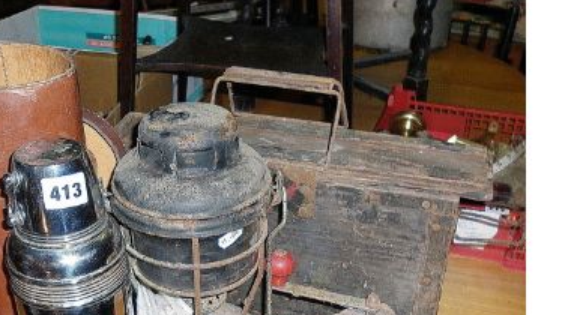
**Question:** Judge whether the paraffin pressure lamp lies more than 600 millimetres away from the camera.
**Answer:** yes

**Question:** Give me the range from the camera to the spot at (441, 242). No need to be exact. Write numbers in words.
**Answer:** one thousand one hundred fifty-seven millimetres

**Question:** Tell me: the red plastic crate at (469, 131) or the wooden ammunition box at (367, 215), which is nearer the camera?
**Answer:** the wooden ammunition box

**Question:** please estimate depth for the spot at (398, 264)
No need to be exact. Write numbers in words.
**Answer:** one thousand one hundred eighty-seven millimetres

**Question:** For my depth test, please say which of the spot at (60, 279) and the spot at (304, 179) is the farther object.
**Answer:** the spot at (304, 179)

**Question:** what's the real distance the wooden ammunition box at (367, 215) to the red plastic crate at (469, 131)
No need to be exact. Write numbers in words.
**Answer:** four hundred eighty-nine millimetres

